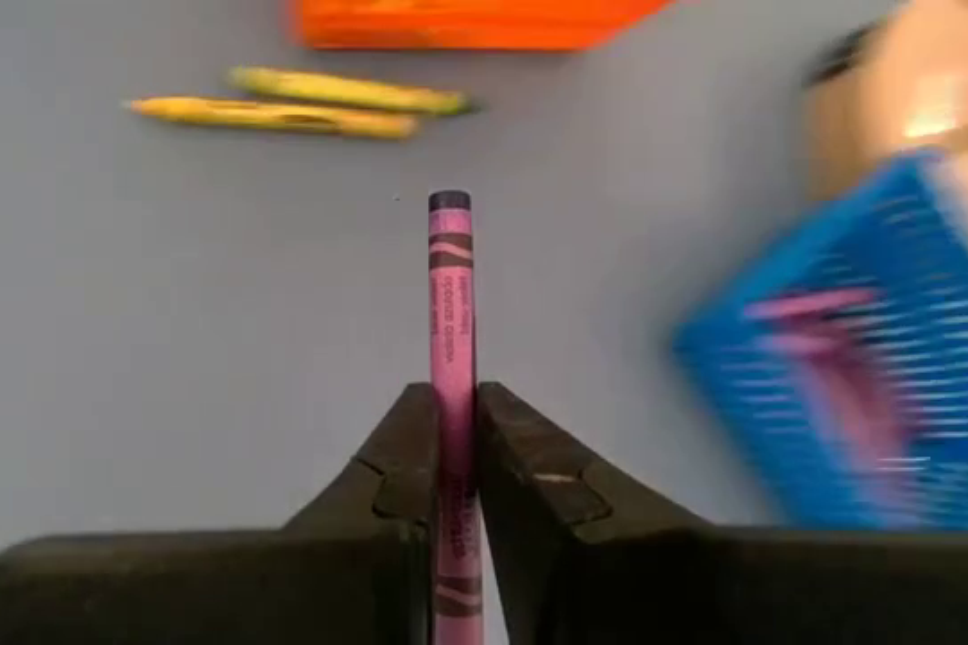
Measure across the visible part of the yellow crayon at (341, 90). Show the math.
True size: about 9.2 cm
Endpoints: (231, 77), (475, 106)
Size in the image = sqrt((475 - 231)^2 + (106 - 77)^2) = 246 px
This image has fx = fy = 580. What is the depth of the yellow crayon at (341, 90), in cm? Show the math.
Distance = focal length * true size / size in the image = 580 * 9.2 / 246 = 21.7 cm
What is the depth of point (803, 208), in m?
0.27
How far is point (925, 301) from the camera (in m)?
0.24
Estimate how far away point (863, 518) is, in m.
0.20
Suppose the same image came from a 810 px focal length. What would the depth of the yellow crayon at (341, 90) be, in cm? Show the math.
Distance = focal length * true size / size in the image = 810 * 9.2 / 246 = 30.3 cm
